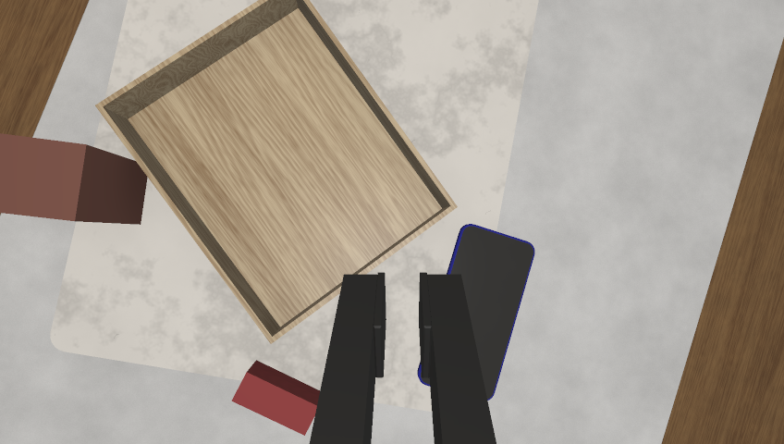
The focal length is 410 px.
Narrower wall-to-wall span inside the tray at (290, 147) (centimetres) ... 18.3
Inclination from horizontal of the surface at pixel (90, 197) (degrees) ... 90
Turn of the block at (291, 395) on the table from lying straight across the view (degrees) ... 27
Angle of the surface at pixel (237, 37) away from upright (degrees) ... 0
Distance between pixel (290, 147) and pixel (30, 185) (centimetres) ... 18.5
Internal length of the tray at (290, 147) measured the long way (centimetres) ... 22.8
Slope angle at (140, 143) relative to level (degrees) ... 89
